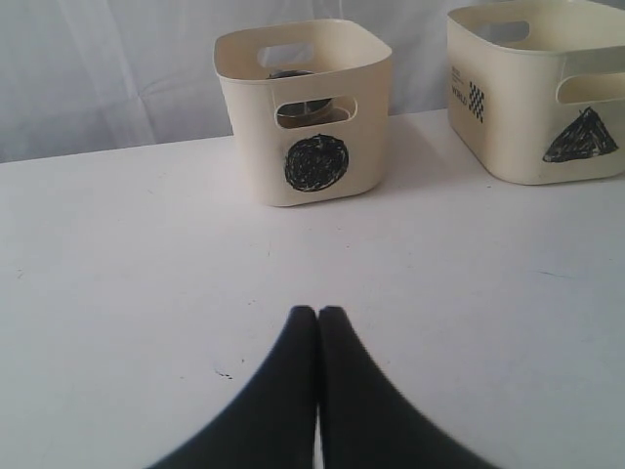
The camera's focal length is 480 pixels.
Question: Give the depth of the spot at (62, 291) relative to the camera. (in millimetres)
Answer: 437

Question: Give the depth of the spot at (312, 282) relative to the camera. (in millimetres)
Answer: 414

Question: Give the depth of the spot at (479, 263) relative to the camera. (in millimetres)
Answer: 418

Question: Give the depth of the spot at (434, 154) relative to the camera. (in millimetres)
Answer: 604

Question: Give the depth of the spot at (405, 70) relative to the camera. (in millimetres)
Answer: 755

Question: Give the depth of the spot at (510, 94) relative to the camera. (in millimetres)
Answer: 464

